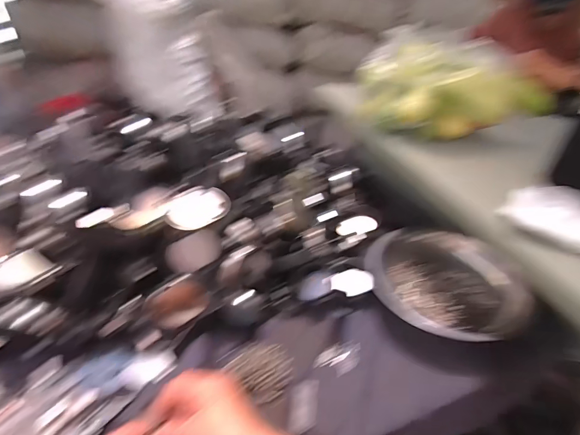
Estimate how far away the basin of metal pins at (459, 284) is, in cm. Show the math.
Edge pixels: (364, 258), (534, 310)
Real span ≈ 30.2 cm
Apparent span = √((534 - 364)² + (310 - 258)²) = 178 px
Focal length ≈ 330 px
Distance = focal length × real span / apparent span = 330 × 30.2 / 178 = 56.0 cm
